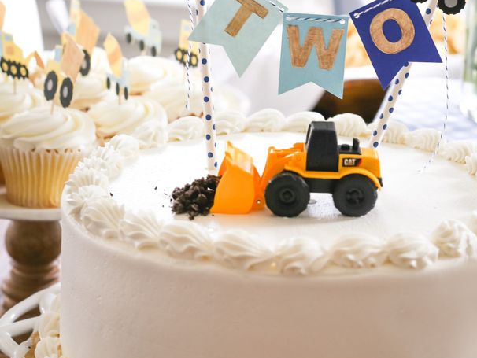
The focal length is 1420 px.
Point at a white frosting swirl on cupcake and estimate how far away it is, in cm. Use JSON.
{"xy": [128, 118], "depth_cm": 102.9}
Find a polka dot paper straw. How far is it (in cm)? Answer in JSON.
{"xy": [202, 46], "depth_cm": 79.7}
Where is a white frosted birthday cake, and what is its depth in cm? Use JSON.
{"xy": [293, 308], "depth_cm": 69.8}
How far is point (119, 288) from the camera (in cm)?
72.6
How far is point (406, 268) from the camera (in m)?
0.710
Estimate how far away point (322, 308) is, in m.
0.699
